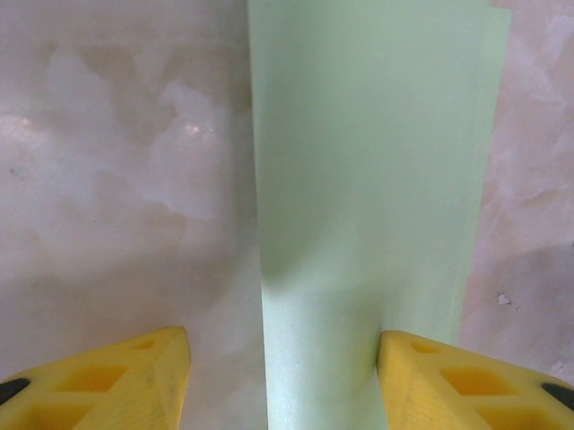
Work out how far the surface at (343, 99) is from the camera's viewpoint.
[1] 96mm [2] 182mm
1
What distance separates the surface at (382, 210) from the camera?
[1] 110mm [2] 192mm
1
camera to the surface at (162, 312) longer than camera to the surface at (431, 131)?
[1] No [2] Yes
1
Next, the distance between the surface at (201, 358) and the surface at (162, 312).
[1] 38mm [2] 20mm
2
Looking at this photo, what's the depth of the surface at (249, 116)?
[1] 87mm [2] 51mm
1
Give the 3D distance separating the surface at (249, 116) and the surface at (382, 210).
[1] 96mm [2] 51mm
2
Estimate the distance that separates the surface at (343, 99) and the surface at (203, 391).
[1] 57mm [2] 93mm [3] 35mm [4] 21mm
2
